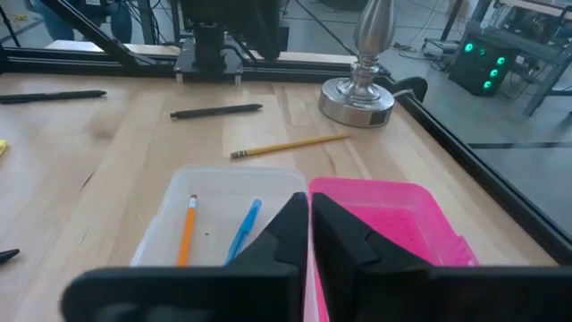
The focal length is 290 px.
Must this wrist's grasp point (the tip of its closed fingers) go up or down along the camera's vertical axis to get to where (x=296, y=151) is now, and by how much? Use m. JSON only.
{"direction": "up", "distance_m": 0.028}

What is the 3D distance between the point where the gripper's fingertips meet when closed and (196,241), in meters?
0.19

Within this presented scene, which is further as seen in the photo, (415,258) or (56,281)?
(56,281)

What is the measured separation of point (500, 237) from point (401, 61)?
3.76 metres

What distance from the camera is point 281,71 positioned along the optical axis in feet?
1.93

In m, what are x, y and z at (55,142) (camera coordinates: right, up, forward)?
(-0.292, 0.020, 0.363)

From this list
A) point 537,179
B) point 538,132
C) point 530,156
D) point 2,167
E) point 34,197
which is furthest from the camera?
point 538,132

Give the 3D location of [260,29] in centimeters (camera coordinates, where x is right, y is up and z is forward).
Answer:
(-2.8, 14.1, 31.6)

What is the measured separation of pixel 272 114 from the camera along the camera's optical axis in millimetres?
477

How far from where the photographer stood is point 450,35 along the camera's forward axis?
144.22 inches

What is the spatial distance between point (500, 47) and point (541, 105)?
0.76 meters

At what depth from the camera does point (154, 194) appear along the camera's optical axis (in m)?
0.31

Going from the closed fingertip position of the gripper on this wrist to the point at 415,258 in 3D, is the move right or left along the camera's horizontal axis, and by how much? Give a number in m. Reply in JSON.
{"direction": "right", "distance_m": 0.017}

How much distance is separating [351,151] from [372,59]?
15.6 centimetres

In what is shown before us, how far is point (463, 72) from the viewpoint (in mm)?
3155

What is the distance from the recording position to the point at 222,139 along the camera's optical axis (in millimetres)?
407

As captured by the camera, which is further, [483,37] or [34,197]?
[483,37]

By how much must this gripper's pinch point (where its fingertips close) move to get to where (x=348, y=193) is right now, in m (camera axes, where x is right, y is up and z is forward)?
(0.058, -0.021, 0.212)

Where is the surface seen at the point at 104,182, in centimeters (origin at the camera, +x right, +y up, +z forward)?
(-20.0, -2.7, 31.6)

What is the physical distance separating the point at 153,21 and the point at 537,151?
287.8 centimetres

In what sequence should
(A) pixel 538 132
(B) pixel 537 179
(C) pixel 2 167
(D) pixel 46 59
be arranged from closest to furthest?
(C) pixel 2 167, (D) pixel 46 59, (B) pixel 537 179, (A) pixel 538 132

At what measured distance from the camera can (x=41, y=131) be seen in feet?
1.24

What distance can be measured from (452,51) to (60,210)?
4.12 metres

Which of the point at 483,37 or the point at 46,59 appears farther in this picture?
the point at 483,37

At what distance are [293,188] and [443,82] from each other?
137.71 inches

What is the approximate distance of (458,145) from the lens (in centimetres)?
42.8

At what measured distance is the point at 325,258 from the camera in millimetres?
86
